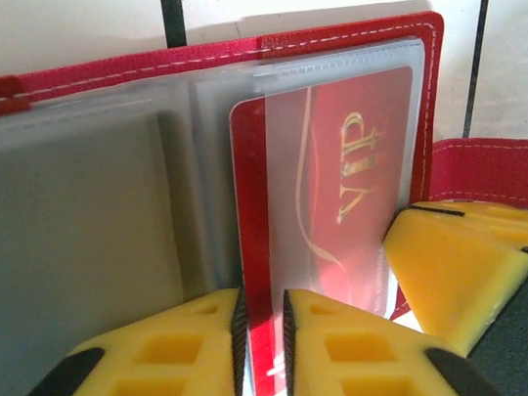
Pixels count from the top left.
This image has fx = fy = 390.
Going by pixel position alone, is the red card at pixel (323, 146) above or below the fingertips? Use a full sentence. In the image, the red card at pixel (323, 146) is above the fingertips.
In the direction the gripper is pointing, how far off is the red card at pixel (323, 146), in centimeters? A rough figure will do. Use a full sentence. Counting only the direction the gripper points, the red card at pixel (323, 146) is ahead of the jaw tips by 1 centimeter.
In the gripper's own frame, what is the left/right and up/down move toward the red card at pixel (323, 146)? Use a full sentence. To center the red card at pixel (323, 146) on the tool axis, the gripper moves 1.3 cm to the right and 3.8 cm up.
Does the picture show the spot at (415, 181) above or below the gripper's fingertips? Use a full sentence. The spot at (415, 181) appears above the gripper's fingertips in the picture.
